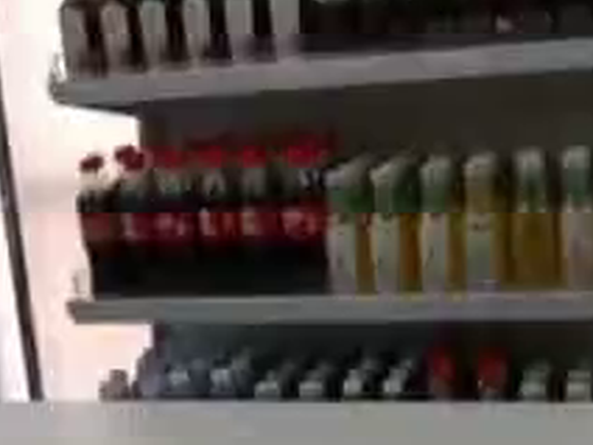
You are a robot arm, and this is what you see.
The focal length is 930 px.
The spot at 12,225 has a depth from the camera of 1.53 metres.
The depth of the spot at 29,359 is 1.54 metres.
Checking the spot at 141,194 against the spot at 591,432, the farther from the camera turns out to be the spot at 141,194.
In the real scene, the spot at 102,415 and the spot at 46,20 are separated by 1.75 metres, point to point.
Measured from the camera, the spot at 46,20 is 2.27 metres away.
